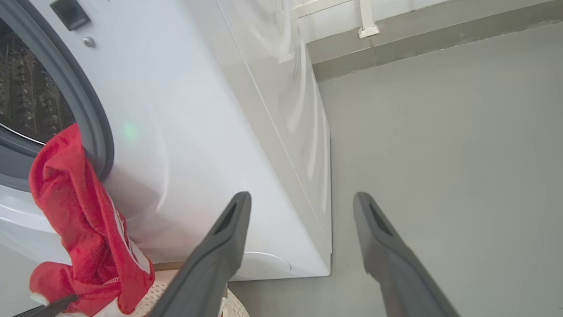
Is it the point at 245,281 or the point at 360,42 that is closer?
the point at 245,281

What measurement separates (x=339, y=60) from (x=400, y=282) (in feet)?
3.355

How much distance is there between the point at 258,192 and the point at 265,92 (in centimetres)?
10.7

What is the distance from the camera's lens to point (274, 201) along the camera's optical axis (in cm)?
29.1

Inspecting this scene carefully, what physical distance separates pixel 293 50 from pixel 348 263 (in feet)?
1.275

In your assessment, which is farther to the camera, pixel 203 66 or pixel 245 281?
pixel 245 281

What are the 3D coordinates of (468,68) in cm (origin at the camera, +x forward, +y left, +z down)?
(74.8, -55.2, -26.8)

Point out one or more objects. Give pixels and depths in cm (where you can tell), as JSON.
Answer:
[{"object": "clothes", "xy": [83, 220], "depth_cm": 31.1}, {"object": "perforated drum", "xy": [4, 83]}, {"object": "grey gasket", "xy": [83, 126], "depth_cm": 27.1}]

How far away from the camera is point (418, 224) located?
17.72 inches

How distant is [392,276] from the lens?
0.211ft

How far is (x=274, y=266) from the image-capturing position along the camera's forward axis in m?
0.406

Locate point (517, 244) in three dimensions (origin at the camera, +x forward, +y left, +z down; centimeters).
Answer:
(36.1, -36.4, 13.1)

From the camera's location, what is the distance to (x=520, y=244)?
1.179 ft

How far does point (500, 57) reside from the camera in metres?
0.724

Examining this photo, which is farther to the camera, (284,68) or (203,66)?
(284,68)

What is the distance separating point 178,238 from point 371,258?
357 millimetres

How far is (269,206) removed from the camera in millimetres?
297

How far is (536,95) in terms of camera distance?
22.22 inches
